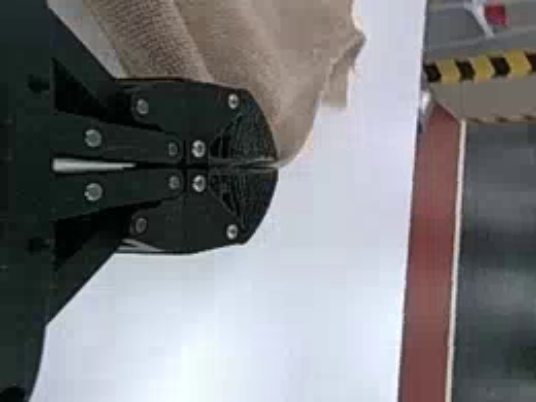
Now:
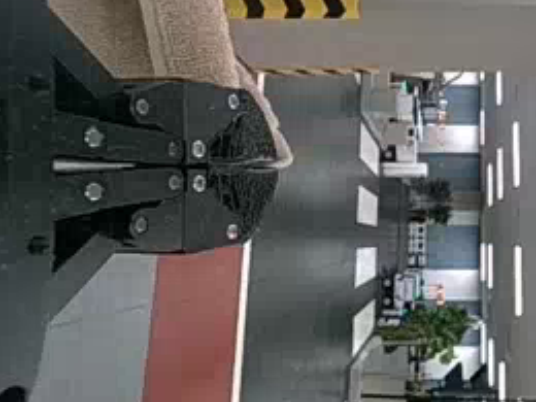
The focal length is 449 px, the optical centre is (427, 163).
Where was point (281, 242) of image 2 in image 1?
[473, 273]
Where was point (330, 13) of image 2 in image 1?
[534, 69]
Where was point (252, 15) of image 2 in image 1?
[464, 78]
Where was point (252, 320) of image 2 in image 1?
[457, 348]
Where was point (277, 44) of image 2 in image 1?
[481, 97]
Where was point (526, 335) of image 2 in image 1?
out of view
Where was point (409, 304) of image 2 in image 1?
out of view
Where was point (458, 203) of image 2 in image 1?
out of view
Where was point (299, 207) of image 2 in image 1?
[494, 241]
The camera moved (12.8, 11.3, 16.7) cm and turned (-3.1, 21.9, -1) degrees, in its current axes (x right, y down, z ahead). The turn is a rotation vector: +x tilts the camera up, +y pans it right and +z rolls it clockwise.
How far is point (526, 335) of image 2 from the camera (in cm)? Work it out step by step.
In image 1: out of view, so can't triangulate
Depth by eye ≈ 761.9 cm
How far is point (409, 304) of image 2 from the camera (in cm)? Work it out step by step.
In image 1: out of view, so can't triangulate
Depth by eye ≈ 929.8 cm
